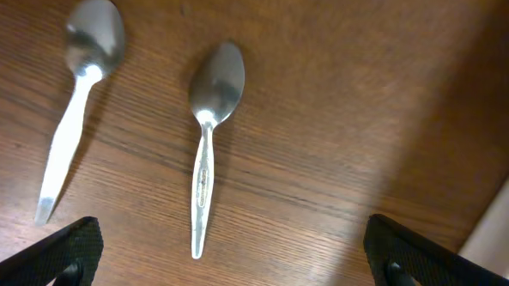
To aim the arm at the spoon at (95, 42), jog it 7.1 cm to the left and 5.1 cm up.
In the pointing direction, the distance still to close between the jaws and the spoon at (95, 42) is 7.7 cm.
